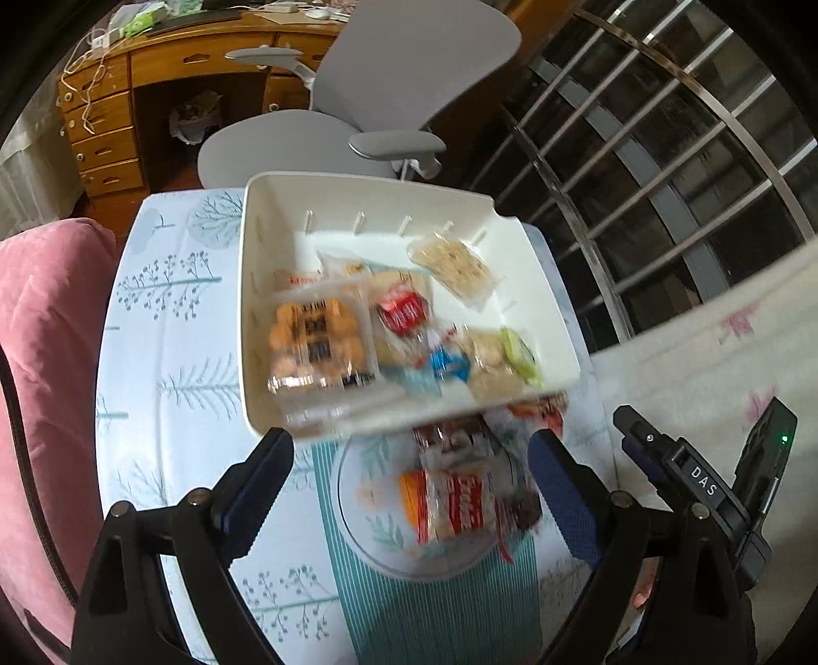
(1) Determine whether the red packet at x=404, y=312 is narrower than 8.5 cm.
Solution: yes
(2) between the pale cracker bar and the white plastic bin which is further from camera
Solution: the pale cracker bar
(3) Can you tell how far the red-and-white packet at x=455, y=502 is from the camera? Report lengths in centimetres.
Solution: 25.6 cm
